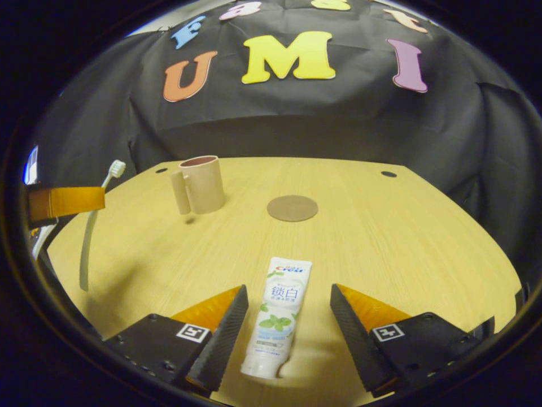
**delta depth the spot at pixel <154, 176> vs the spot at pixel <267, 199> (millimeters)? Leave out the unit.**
242

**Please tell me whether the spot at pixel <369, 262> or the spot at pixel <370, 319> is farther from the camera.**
spot at pixel <369, 262>

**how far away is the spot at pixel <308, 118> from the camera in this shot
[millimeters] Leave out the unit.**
552

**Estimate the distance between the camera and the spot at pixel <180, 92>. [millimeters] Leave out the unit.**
626

